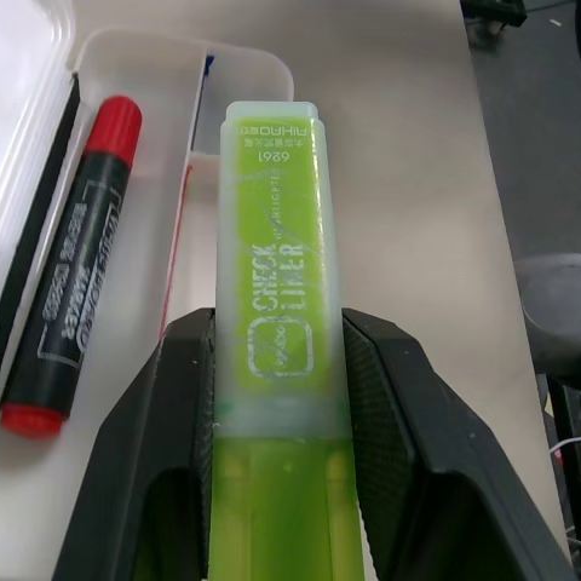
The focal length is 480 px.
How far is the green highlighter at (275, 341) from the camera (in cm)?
8.8
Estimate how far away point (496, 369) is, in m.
0.170
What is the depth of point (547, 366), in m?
0.369
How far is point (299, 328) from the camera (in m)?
0.087
